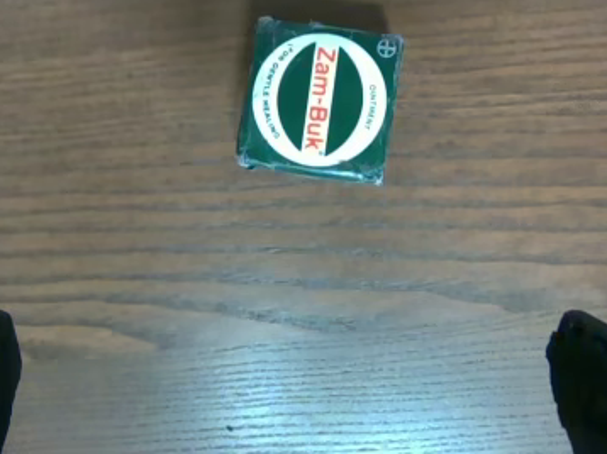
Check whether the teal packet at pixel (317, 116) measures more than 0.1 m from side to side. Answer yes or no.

no

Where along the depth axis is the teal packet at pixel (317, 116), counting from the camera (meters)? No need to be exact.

It's roughly 0.23 m from the lens.

